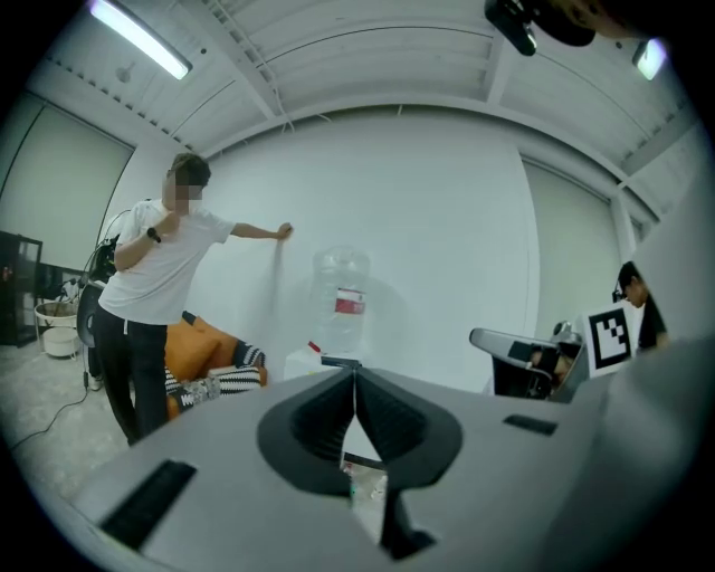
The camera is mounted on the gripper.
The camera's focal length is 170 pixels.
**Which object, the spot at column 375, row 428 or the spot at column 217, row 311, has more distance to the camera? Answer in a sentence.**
That would be the spot at column 217, row 311.

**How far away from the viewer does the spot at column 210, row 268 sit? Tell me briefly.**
About 119.4 centimetres.

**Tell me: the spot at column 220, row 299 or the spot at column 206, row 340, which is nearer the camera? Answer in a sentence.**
The spot at column 206, row 340 is the nearer one.

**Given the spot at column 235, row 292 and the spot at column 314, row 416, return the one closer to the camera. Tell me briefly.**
The spot at column 314, row 416, I think.

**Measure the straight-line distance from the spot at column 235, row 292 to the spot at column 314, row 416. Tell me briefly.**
135.5 centimetres or so.

